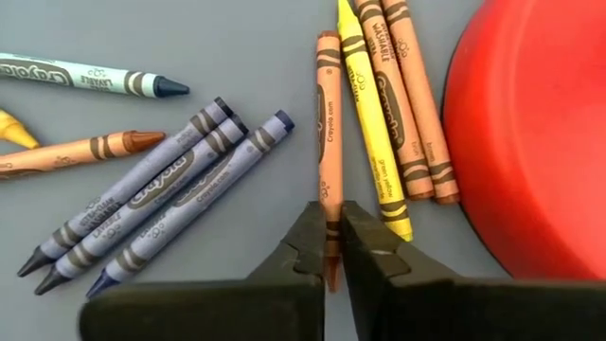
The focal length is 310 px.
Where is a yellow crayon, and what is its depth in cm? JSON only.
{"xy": [394, 211], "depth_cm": 10.4}
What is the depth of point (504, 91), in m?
0.09
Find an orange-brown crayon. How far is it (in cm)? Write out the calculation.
Pixel: (329, 42)
Opposite edges: (328, 31), (332, 291)
Size in the image = sqrt((332 - 328)**2 + (291 - 31)**2) = 260 px
Real size ~ 9.2 cm
Depth = focal length * real size / size in the image = 310 * 9.2 / 260 = 11.0 cm
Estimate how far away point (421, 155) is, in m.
0.11
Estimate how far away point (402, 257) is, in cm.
6.8
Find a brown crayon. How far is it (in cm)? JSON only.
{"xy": [404, 137], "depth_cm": 10.7}
